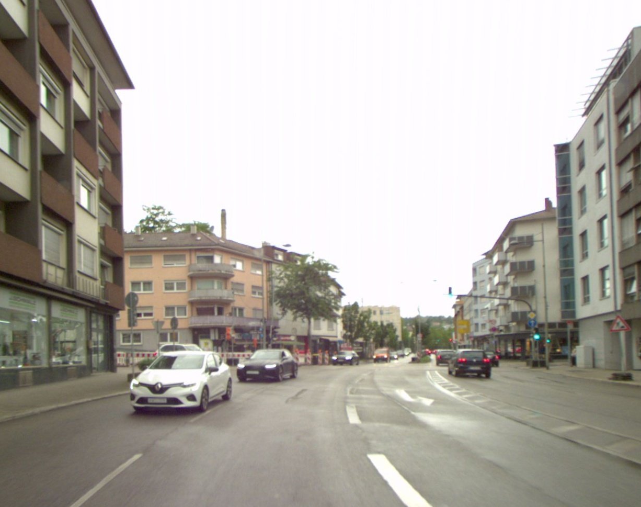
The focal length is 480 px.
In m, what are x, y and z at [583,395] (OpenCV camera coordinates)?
(8.61, 4.77, 16.20)

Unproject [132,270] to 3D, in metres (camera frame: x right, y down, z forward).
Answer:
(-20.43, 1.82, 49.84)

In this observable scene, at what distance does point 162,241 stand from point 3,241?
39.5 m

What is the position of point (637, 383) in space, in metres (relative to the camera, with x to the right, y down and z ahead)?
(12.83, 5.44, 20.37)

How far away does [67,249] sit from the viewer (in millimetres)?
18892

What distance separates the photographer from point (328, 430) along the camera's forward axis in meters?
8.79

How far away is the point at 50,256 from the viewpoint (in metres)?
17.7

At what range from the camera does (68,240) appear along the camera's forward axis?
1900 centimetres

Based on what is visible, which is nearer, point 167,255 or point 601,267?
point 601,267

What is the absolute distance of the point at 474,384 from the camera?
64.1 ft

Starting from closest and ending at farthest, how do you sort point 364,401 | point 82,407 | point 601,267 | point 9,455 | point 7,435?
point 9,455 → point 7,435 → point 82,407 → point 364,401 → point 601,267

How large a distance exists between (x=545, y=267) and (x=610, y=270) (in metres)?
25.5

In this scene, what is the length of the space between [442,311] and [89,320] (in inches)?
1741

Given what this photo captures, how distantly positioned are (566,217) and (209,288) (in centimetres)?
3188

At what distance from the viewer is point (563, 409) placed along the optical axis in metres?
12.1

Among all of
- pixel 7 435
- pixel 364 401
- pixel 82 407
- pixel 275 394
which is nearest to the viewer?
pixel 7 435

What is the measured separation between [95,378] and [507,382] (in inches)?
747

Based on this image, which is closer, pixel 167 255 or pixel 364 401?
pixel 364 401

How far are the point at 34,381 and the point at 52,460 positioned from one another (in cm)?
1126

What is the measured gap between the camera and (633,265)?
89.8ft

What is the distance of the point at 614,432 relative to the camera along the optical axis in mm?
8950

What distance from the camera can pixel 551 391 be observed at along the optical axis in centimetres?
1763
